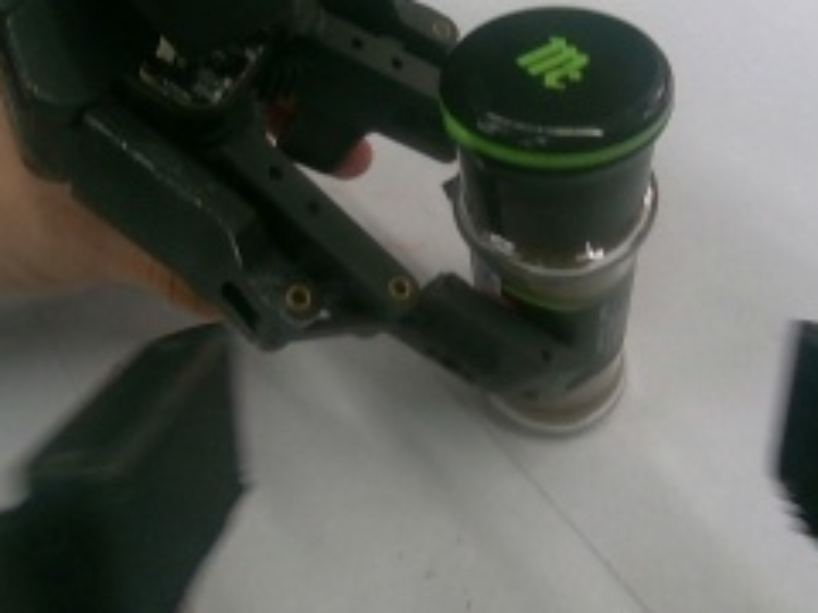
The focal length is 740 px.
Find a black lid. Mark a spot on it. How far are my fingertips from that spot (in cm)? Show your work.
Where the fingertips would meet: at (500, 366), depth: about 11.2 cm
Black lid: at (557, 90), depth: about 12.5 cm
Forward = object depth - fingertip depth = 12.5 - 11.2 = 1.3 cm
Right of the fingertips: about 1.1 cm
Down from the fingertips: about -4.6 cm
Total distance = sqrt(forward^2 + right^2 + down^2) = sqrt(1.3^2 + 1.1^2 + (-4.6)^2) = 4.9 cm
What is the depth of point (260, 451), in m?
0.213
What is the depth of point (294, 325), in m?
0.140
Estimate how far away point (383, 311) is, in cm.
14.8
